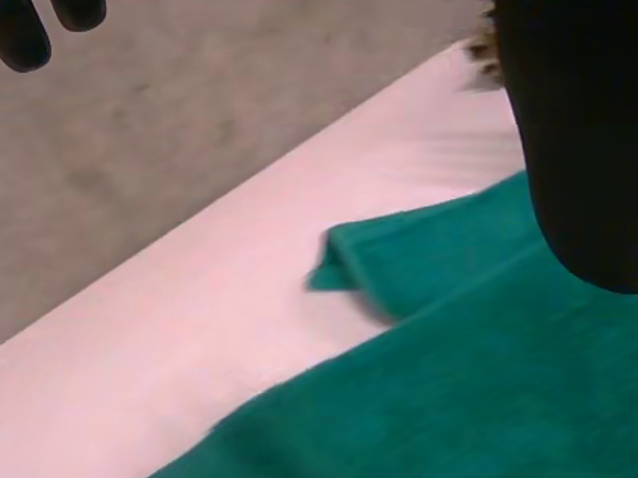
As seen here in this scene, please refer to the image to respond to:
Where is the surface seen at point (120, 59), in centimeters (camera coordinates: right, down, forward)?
(-22.7, -20.5, 65.0)

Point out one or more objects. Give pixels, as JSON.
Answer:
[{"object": "green towel", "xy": [455, 427]}]

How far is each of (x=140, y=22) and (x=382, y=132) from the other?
12.18 inches

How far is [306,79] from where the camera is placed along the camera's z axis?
803 millimetres

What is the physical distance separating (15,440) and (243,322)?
0.620 feet

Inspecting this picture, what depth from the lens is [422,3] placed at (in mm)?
905

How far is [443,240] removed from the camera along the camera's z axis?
0.411 meters

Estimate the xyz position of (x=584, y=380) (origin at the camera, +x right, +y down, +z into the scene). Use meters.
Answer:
(0.115, 0.061, 0.275)

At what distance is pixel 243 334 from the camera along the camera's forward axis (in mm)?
427

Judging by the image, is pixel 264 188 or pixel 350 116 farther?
pixel 350 116

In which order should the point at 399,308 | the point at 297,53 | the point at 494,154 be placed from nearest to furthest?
the point at 399,308 → the point at 494,154 → the point at 297,53

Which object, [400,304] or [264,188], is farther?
[264,188]

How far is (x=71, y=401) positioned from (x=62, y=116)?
328 mm

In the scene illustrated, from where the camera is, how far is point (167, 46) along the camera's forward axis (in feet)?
2.233

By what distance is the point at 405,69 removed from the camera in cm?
90.2

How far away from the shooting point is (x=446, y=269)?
389 millimetres

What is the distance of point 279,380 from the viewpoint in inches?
14.36

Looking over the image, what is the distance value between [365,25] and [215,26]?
0.790 ft
